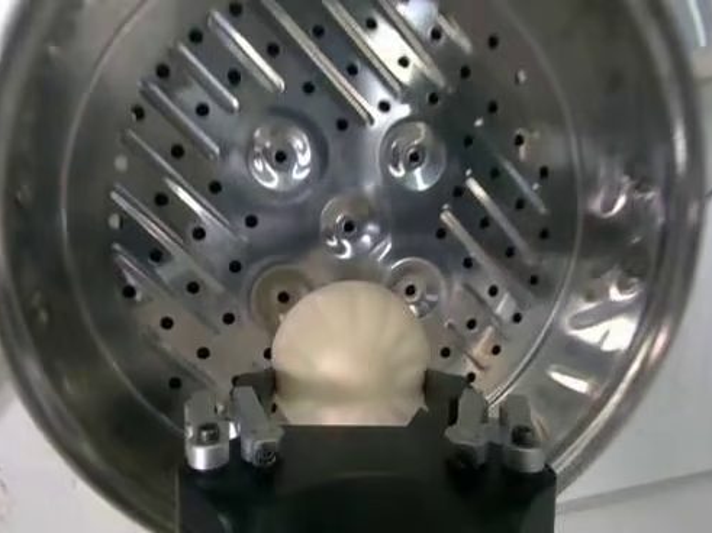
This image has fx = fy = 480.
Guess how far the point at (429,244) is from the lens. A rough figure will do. 27 centimetres or so.
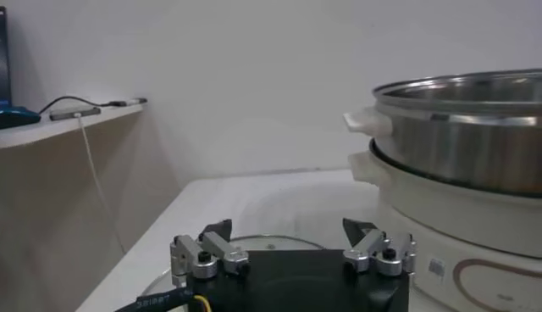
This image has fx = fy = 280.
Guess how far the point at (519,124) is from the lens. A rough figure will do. 20 centimetres or so.
